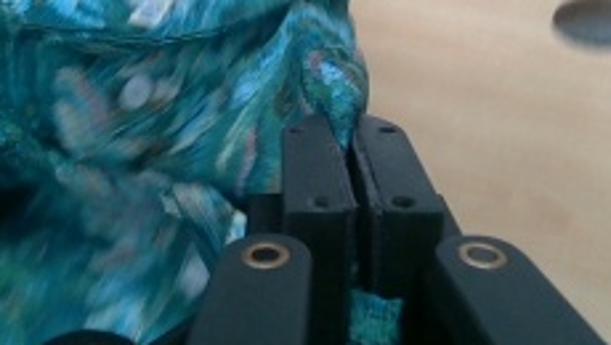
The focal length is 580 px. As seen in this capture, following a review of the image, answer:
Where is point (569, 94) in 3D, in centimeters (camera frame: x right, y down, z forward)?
(13.1, -3.9, 28.7)

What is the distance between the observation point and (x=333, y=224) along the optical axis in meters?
0.078

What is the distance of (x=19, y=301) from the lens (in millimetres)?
267

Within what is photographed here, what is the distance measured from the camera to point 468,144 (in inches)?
11.05

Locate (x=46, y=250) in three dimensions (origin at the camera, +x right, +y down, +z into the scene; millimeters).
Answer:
(-126, 38, 279)

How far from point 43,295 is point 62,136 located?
0.282 feet

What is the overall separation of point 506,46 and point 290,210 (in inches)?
10.84

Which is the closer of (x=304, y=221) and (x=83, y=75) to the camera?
(x=304, y=221)

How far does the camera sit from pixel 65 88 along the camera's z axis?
21.6 centimetres

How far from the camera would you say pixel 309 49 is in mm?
141

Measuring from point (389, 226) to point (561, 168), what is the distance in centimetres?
21.1

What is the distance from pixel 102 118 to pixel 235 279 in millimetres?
165

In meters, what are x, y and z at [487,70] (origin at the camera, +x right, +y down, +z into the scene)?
(0.097, -0.055, 0.309)

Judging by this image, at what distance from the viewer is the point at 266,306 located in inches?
2.44

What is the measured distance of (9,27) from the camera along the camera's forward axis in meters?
0.211

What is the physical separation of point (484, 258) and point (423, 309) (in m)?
0.011

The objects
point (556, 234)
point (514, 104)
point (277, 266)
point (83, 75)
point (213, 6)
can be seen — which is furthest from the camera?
point (514, 104)

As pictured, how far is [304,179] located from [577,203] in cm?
20.1

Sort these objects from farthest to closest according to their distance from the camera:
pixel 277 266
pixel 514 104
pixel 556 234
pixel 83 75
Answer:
pixel 514 104
pixel 556 234
pixel 83 75
pixel 277 266

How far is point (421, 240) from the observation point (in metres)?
0.079

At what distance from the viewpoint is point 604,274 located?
0.228m

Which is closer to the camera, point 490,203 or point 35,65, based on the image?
point 35,65

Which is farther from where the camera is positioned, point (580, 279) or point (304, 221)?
point (580, 279)
